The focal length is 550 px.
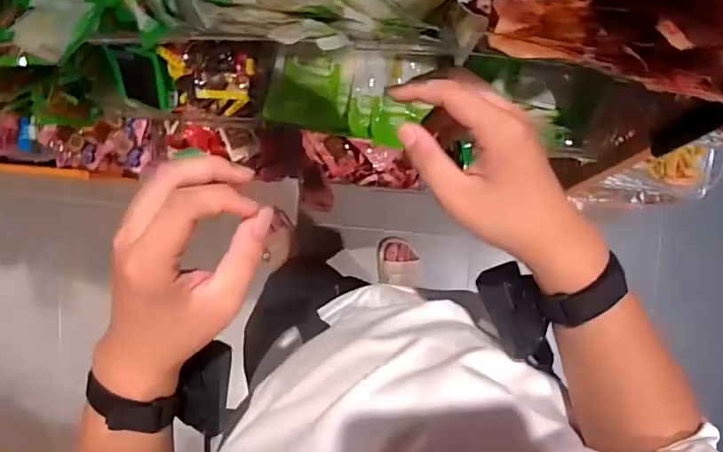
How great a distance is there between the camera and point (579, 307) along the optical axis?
13.59 inches

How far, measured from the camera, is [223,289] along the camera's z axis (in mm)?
303

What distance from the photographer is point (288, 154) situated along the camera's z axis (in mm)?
953

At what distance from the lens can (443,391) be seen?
344 millimetres

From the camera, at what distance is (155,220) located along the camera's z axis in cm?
26.7

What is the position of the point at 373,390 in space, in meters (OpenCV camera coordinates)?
(0.010, 0.106, 0.343)

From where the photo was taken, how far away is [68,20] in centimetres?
43.1

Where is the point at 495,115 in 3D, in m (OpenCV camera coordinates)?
(0.082, -0.066, 0.318)

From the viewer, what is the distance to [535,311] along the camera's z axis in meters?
0.372

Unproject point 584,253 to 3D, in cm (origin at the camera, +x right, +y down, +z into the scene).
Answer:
(14.8, 1.9, 33.8)

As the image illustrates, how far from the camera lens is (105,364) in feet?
1.027

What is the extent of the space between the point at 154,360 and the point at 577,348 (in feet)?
0.920

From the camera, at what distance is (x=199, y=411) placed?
365mm
